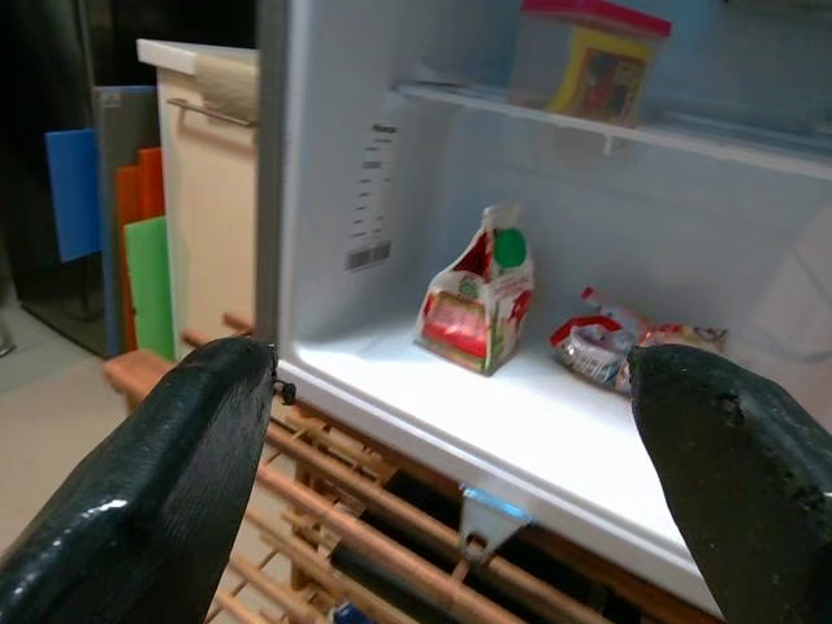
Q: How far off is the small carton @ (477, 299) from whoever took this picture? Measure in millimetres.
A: 382 millimeters
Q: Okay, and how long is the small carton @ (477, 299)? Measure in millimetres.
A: 122 millimeters
